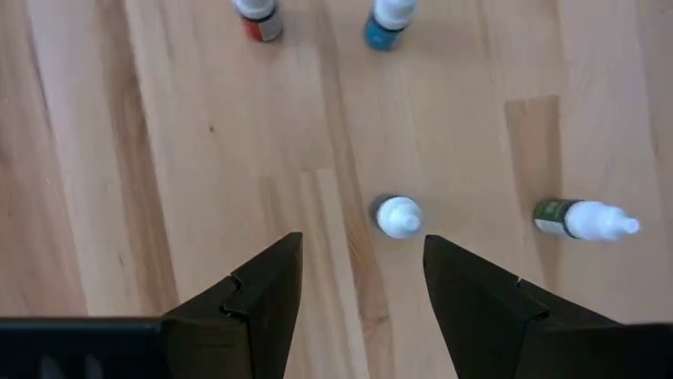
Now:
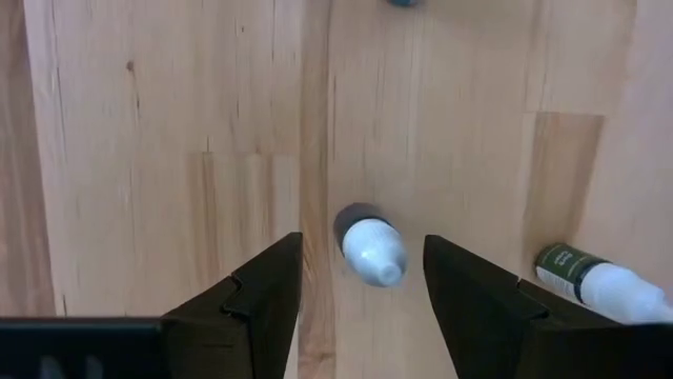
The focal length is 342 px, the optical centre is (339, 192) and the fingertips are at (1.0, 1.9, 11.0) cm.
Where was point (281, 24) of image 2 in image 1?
[305, 80]
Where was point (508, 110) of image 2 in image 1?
[482, 105]
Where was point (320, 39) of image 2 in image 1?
[333, 84]
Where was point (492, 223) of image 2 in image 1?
[490, 190]
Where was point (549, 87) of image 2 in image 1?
[509, 83]
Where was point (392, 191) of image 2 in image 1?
[408, 180]
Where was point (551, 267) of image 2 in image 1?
[544, 216]
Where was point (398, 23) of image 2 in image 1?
[385, 63]
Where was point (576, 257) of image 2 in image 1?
[559, 203]
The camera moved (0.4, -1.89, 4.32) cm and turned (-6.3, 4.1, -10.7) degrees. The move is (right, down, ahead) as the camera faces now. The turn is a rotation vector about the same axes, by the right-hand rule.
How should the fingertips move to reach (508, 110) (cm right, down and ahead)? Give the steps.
In image 1: (482, 105)
Lens distortion: small
With the camera's turn undone = (482, 105) rotated by (6.3, -4.1, 10.7) degrees = (475, 93)
Parallax in x = 475 - 508 = -33 px
Pixels from centre = 475 - 339 = 136 px
Depth = (focal length × move right - pixels from centre × move ahead) / parallax = (342 × 0.4 - 136 × 4.32) / (-33) = (136.8 - 587.52) / (-33) = -450.72 / (-33) = 13.7 cm
Right of the camera = (x - centre x) × depth / focal length = (508 - 339) × 13.7 / 342 = 6.8 cm
Down from the camera = (y - centre y) × depth / focal length = (110 - 192) × 13.7 / 342 = -3.3 cm
From the fingertips = (right, down, depth) - fingertips = (6.8, -3.3, 13.7) - (1.0, 1.9, 11.0) = (5.8, -5.2, 2.7) cm
Between the fingers? no
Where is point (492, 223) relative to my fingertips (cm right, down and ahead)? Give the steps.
In image 1: (490, 190)
Lens distortion: small
With the camera's turn undone = (490, 190) rotated by (6.3, -4.1, 10.7) degrees = (463, 178)
Parallax in y = 178 - 223 = -45 px
Pixels from centre = 178 - 192 = -14 px
Depth = (focal length × move down - pixels from centre × move ahead) / parallax = (342 × (-1.89) - (-14) × 4.32) / (-45) = (-646.38 - (-60.48)) / (-45) = -585.9 / (-45) = 13.0 cm
Right of the camera = (x - centre x) × depth / focal length = (492 - 339) × 13.0 / 342 = 5.8 cm
Down from the camera = (y - centre y) × depth / focal length = (223 - 192) × 13.0 / 342 = 1.2 cm
From the fingertips = (right, down, depth) - fingertips = (5.8, 1.2, 13.0) - (1.0, 1.9, 11.0) = (4.8, -0.7, 2.0) cm
Between the fingers? no
